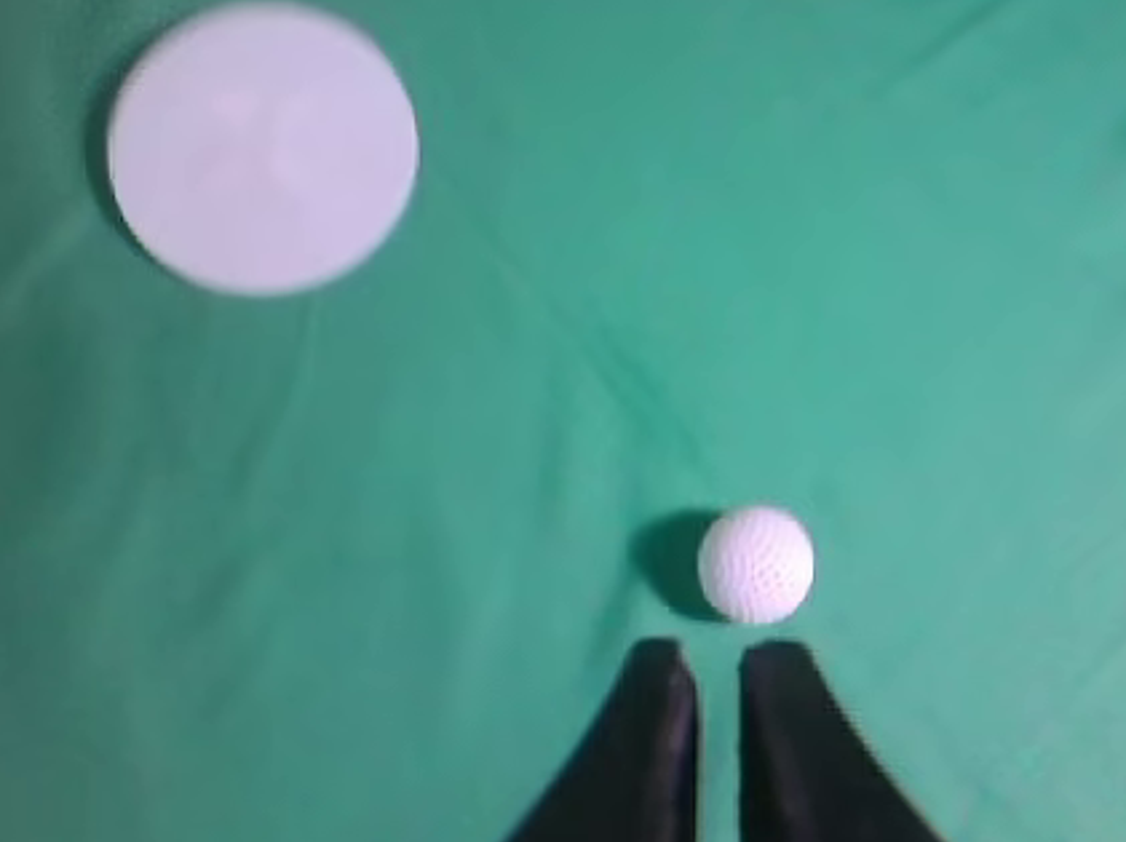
Edge to edge, how wide is the small white dimpled ball @ (x=755, y=554)? Tell me briefly. I'd say 3.9 cm.
